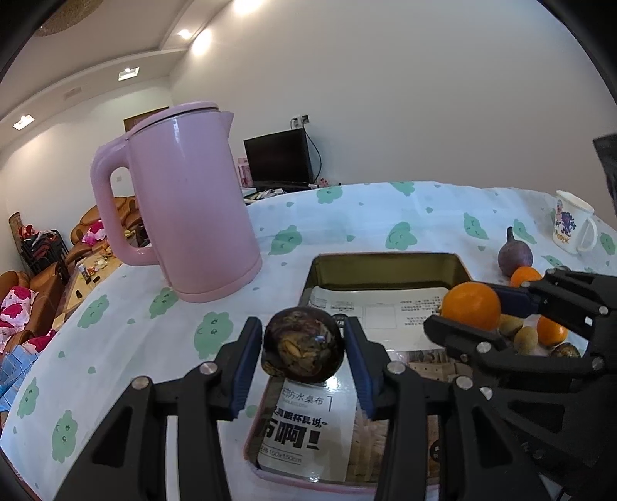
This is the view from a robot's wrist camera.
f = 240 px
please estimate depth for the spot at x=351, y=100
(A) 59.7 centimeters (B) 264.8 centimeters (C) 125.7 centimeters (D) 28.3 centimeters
C
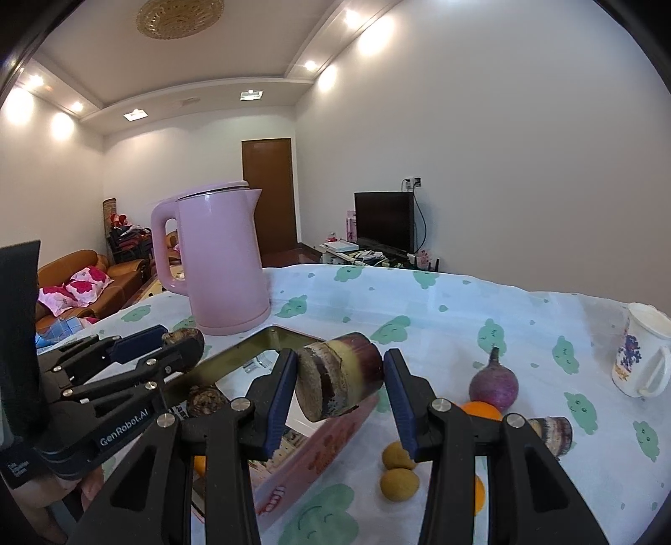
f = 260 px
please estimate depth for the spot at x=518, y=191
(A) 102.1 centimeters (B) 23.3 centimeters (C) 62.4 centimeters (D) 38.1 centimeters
A
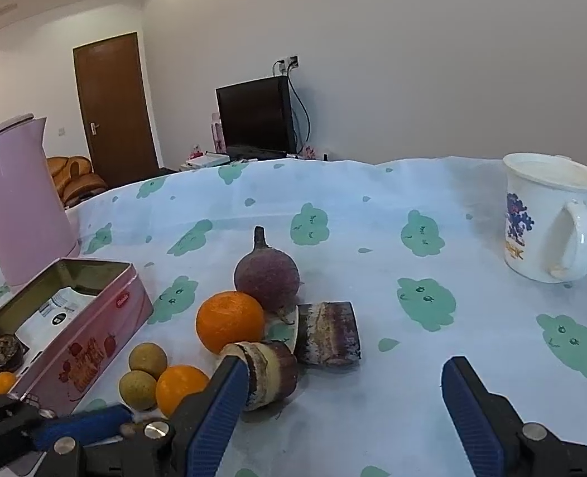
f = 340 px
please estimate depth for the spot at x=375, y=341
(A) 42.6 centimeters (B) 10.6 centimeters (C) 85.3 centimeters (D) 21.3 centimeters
D
